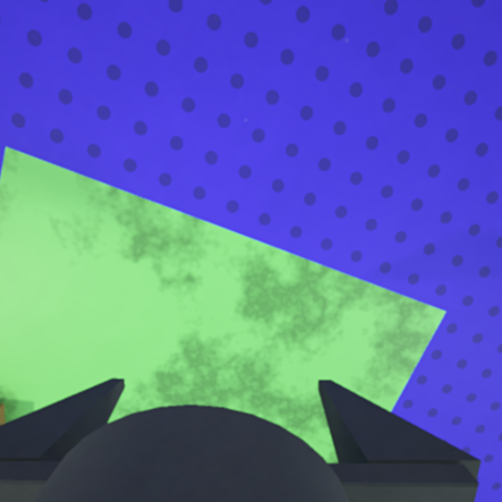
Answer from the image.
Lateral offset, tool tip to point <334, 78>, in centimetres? 6.1 cm right
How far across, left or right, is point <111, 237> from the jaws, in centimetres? 7.7 cm left
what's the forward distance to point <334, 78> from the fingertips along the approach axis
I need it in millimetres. 102 mm
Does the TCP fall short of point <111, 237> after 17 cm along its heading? no
